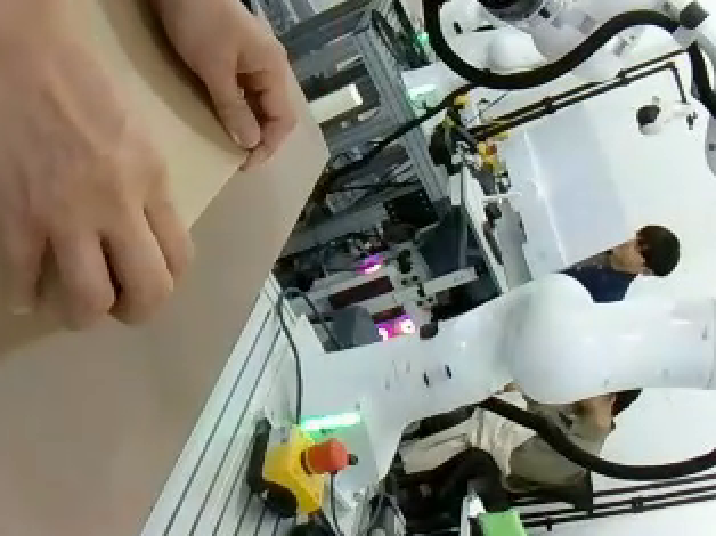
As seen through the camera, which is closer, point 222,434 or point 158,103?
point 158,103

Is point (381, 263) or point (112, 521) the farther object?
point (381, 263)

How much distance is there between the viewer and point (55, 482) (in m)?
0.43

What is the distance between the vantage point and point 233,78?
553mm

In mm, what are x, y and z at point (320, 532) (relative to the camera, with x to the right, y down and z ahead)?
(-40, 316, 954)

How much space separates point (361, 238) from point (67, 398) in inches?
96.37

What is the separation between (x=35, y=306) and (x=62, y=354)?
3.23 inches

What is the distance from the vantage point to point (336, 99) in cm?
157.9

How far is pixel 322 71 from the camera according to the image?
103.00 inches

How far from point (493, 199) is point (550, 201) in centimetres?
20.8

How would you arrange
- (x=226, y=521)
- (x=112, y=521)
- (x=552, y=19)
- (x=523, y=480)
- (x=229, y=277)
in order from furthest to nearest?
(x=523, y=480)
(x=552, y=19)
(x=226, y=521)
(x=229, y=277)
(x=112, y=521)

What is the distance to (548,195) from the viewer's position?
2657 mm

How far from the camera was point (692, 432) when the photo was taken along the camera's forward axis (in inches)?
128.28

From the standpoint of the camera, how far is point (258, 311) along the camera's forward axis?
1063 mm

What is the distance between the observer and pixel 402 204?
280.3 cm

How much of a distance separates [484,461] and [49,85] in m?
2.56

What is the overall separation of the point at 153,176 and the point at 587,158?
2.39m

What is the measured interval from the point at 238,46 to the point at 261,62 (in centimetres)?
2.1

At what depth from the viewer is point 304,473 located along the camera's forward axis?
2.966 ft

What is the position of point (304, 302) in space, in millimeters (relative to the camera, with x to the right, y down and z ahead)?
(-177, 114, 2756)

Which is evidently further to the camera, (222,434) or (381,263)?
(381,263)

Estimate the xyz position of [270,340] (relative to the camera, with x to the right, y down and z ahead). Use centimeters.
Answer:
(-11.3, 9.4, 106.3)

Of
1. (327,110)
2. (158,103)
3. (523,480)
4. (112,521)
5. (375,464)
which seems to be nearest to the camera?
(112,521)
